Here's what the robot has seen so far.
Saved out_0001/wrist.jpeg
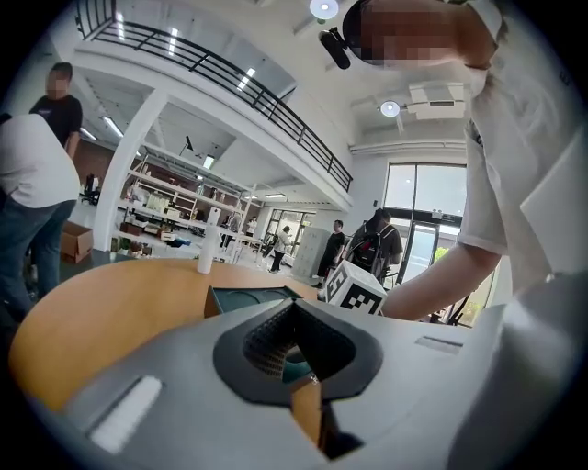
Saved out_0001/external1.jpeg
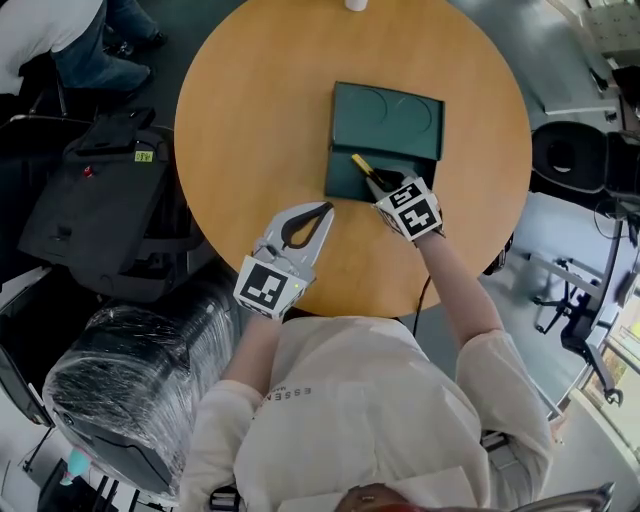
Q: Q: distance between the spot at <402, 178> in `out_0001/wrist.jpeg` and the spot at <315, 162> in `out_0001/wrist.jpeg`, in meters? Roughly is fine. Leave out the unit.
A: 3.1
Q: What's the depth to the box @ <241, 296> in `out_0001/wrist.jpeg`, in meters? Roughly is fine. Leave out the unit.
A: 0.3
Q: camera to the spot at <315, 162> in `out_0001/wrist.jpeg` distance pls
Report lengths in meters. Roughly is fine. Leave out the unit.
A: 2.9
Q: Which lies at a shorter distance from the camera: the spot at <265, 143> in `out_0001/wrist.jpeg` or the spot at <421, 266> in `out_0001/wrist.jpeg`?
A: spot at <265, 143> in `out_0001/wrist.jpeg`
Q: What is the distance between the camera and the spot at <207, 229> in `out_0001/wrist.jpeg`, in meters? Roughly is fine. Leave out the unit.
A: 0.5
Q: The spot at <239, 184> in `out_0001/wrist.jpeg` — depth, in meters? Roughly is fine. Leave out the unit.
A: 2.2
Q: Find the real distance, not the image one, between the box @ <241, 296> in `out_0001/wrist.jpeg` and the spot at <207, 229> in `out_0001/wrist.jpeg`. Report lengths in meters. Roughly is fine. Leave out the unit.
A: 0.3
